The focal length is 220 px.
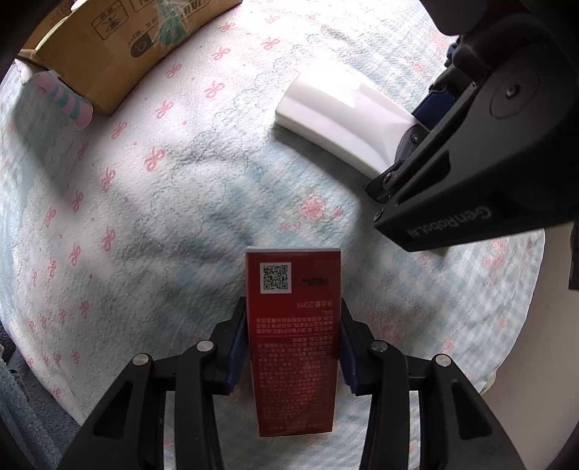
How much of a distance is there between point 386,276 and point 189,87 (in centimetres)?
17.8

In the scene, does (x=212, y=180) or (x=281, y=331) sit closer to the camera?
(x=281, y=331)

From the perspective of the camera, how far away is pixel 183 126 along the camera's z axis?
0.369 ft

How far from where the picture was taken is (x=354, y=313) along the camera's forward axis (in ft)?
0.415

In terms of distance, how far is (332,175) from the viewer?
0.123 meters

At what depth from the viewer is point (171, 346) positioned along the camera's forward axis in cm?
11.2

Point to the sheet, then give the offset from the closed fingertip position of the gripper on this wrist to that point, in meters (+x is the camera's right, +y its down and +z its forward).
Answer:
[144,217], offset (-0.085, -0.052, -0.019)

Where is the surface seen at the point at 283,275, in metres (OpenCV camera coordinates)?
(-0.002, 0.013, 0.091)

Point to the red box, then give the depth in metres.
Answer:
(293, 344), 0.090 metres

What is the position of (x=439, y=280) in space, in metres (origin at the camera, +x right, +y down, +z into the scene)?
(0.110, 0.027, 0.135)

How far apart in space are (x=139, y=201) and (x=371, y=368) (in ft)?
0.471

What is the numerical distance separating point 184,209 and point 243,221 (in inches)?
1.36

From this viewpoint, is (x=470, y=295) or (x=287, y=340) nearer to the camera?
(x=287, y=340)

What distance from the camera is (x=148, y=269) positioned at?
11.1 centimetres

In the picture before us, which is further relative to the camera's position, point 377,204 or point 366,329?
point 377,204

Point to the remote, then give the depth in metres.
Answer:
(340, 116), 0.109 metres

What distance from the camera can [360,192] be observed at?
12.6cm

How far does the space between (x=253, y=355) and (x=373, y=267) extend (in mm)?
84

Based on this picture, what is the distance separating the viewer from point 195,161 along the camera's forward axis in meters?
0.114

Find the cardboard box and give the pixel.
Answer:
(119,47)

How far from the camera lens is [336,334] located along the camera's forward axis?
9.2 cm
